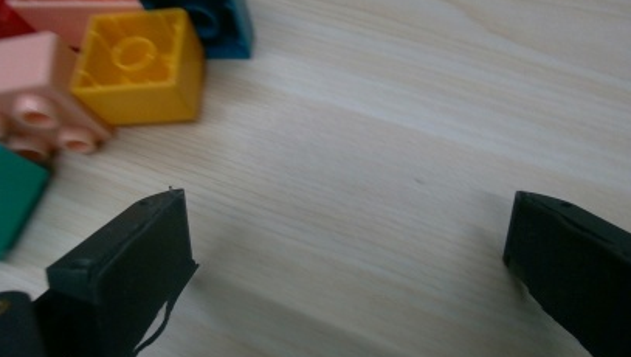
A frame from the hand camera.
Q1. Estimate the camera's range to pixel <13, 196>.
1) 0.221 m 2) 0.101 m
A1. 2

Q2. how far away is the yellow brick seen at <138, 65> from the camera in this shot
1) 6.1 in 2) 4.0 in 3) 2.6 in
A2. 2

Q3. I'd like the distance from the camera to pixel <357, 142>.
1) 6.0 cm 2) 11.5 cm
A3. 2

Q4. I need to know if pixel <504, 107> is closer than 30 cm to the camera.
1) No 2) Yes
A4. 2

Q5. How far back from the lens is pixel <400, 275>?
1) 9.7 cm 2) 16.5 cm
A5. 1

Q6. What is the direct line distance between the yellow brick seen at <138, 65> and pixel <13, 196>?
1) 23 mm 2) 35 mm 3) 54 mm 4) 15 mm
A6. 3

